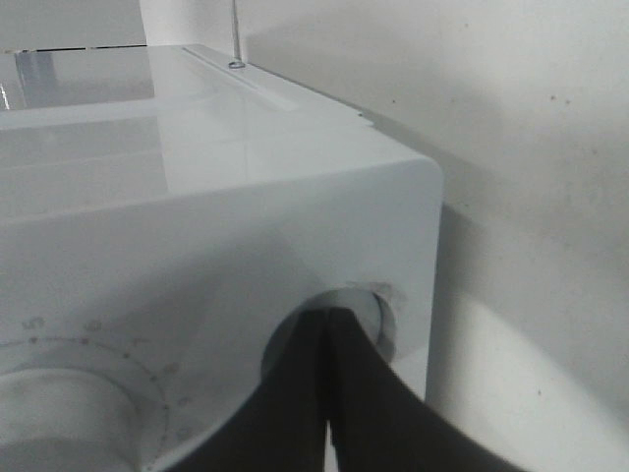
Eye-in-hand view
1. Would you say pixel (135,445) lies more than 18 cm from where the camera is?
no
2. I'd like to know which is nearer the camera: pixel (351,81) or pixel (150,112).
pixel (150,112)
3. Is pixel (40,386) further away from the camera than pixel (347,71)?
no
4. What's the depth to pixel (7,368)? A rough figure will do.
9 cm
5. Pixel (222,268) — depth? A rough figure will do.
9 cm
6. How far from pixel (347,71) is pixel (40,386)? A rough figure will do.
14 cm
